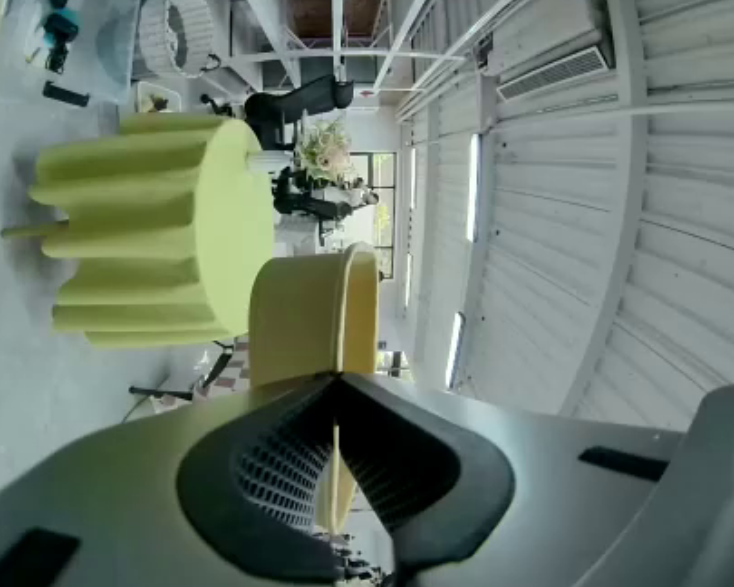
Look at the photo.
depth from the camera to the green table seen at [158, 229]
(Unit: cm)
The camera is 44.0 centimetres from the green table seen at [158, 229].
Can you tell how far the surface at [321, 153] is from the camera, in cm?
The surface at [321, 153] sits about 64.1 centimetres away.
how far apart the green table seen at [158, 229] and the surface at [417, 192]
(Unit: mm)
The distance is about 5502 millimetres.
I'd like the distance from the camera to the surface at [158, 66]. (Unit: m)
0.656 metres from the camera.
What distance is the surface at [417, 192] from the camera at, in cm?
That's 537.7 centimetres.
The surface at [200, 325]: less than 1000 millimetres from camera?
yes
